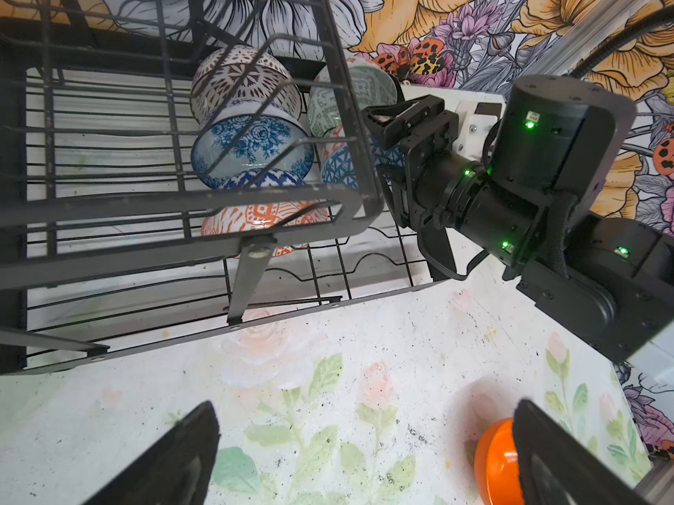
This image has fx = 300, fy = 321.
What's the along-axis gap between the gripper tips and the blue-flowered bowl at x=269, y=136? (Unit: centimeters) 30.1 cm
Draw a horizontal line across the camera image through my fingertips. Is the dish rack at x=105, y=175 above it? yes
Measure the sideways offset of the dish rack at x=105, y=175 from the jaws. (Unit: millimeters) 263 mm left
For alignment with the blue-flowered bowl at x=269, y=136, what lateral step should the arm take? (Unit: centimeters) 10.7 cm left
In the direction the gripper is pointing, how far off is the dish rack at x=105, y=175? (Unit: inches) 9.8 in
